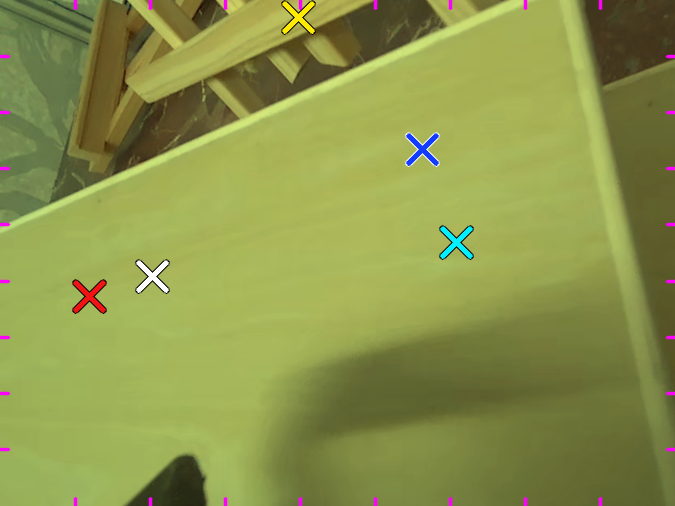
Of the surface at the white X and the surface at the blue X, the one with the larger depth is the surface at the white X.
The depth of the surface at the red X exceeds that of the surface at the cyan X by 5.5 cm.
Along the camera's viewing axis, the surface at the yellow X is 16.2 cm out.
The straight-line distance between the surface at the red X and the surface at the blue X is 9.4 cm.
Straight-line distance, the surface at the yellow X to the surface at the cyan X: 9.9 cm.
